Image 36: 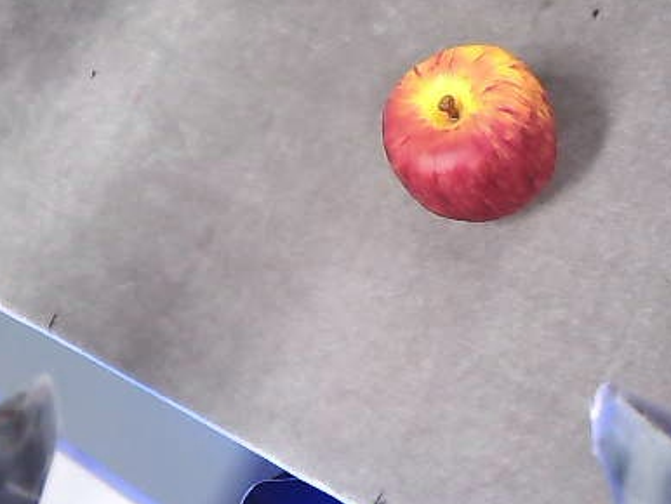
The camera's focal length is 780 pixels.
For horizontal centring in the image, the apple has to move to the left.
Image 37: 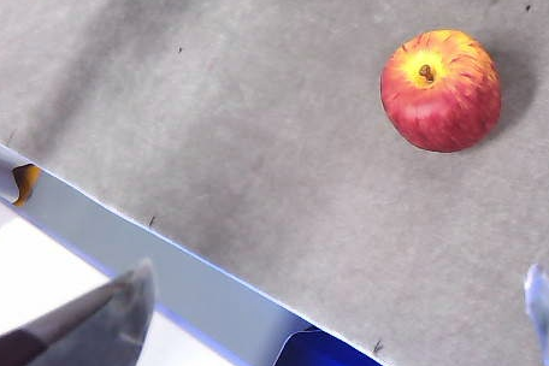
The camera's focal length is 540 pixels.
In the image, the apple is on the right.
